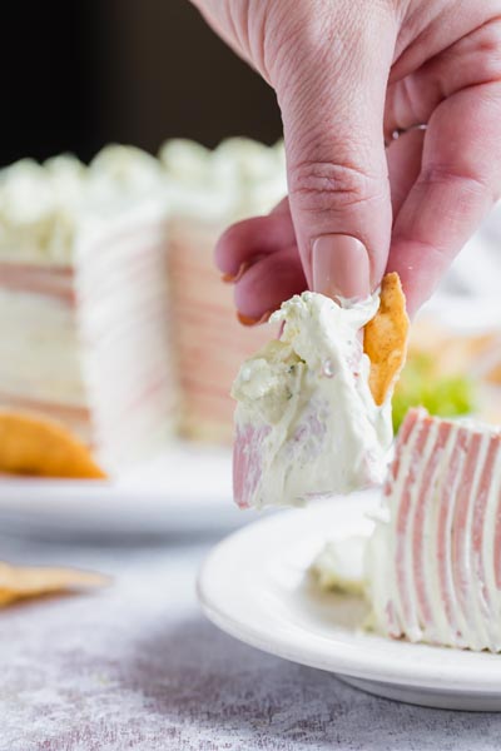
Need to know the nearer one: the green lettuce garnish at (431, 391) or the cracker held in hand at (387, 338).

the cracker held in hand

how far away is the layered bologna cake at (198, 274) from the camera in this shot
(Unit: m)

0.61m

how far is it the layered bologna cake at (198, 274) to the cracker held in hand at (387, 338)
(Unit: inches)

11in

